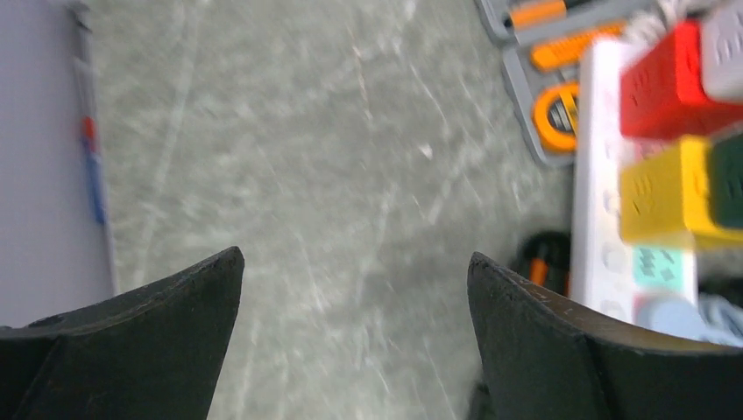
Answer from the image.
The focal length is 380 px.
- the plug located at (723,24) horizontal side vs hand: right
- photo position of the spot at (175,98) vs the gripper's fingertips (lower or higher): higher
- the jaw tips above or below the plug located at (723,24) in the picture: below
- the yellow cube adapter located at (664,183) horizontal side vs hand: right
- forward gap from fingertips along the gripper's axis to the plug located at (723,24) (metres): 0.15
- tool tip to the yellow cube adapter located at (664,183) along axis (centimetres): 9
